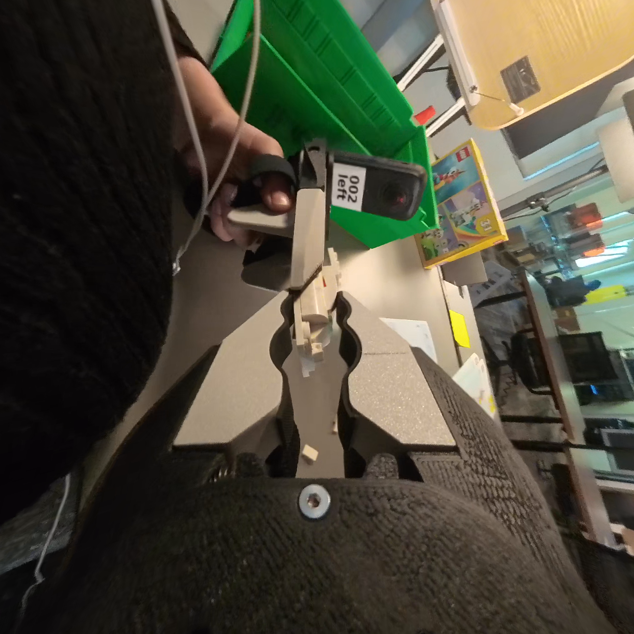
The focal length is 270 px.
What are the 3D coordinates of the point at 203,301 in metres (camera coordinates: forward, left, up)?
(0.220, 0.094, 0.012)

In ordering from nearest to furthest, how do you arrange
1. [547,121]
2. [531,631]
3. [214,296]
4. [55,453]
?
[531,631] < [55,453] < [214,296] < [547,121]

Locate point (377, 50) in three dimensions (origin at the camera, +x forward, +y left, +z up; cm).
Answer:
(224.7, -51.2, 225.0)

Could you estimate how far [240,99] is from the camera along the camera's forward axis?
22.8cm

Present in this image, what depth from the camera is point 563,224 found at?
4.58 metres

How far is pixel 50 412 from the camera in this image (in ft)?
0.23

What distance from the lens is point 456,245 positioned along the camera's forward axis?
0.50 m

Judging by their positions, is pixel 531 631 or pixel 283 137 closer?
pixel 531 631

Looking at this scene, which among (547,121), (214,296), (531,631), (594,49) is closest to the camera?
(531,631)

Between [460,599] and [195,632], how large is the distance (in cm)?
3.8

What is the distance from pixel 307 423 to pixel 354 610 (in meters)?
0.23

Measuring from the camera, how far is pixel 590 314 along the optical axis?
15.735 ft

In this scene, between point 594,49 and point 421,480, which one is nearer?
point 421,480

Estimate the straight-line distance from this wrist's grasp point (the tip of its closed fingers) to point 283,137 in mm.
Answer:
196

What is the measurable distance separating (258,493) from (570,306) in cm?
664.8

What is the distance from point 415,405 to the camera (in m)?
0.07

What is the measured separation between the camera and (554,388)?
181.1 centimetres

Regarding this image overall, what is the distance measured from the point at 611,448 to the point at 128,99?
2336mm

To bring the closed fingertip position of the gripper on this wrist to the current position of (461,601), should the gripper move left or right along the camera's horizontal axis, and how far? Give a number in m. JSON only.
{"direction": "right", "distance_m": 0.022}

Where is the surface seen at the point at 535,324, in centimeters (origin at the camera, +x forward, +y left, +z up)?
(200.0, -164.0, -5.8)

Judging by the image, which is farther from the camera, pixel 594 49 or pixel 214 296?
pixel 594 49

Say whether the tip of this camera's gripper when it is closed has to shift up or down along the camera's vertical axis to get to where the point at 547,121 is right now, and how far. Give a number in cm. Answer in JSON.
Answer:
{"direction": "up", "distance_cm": 118.7}

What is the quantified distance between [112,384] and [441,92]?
3634 millimetres

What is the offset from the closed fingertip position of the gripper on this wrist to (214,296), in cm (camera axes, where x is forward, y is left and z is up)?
(7.4, 8.8, 0.4)

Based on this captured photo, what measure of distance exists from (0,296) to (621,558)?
2291 mm

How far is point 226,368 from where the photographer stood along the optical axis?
0.281 ft

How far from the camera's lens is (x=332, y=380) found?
0.971ft
